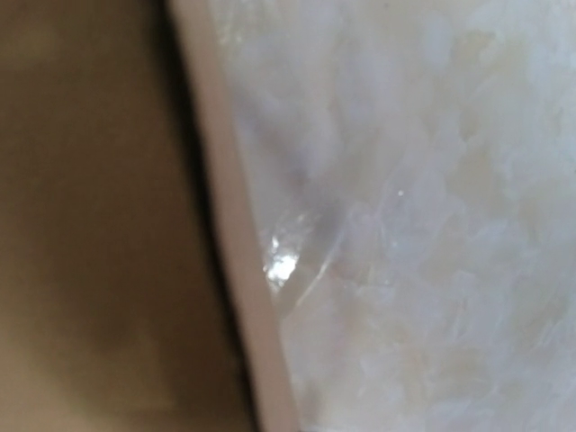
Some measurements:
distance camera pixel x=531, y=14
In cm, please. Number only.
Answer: 15.1
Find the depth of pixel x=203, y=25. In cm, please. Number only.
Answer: 10.9
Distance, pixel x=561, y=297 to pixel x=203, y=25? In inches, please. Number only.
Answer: 7.9
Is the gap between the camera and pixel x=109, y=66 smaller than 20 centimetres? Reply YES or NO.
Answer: YES
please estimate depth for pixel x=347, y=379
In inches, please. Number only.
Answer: 6.3
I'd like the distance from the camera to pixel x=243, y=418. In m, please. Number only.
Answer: 0.145
